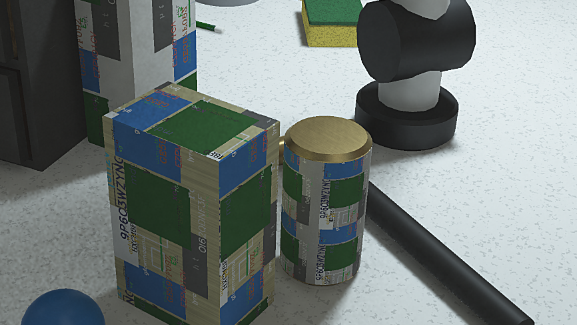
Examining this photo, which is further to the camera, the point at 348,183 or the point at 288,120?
the point at 288,120

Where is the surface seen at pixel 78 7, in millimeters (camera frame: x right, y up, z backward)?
(-190, 140, -775)

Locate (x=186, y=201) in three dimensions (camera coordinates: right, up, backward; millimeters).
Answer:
(-67, -25, -559)

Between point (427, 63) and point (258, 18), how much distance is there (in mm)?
379

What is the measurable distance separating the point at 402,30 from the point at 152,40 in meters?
0.23

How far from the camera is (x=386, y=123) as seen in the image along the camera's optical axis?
33.34 inches

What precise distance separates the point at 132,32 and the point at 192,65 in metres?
0.11

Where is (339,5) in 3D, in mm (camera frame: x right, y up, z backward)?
(66, 203, -1099)

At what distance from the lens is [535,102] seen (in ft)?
3.16

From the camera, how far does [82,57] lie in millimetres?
801

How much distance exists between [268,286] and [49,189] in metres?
0.26

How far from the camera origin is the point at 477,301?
638 millimetres

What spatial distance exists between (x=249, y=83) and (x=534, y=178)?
13.32 inches

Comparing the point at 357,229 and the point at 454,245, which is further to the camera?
the point at 454,245

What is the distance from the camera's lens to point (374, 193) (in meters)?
0.75

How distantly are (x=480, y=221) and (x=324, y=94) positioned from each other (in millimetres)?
272

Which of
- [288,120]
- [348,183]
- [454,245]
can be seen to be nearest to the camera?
[348,183]

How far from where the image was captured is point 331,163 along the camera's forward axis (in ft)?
2.01

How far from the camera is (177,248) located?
58.6 centimetres

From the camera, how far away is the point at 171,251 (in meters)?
0.59

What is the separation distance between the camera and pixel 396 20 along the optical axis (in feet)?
2.61

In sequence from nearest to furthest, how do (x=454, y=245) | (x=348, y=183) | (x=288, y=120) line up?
(x=348, y=183) → (x=454, y=245) → (x=288, y=120)
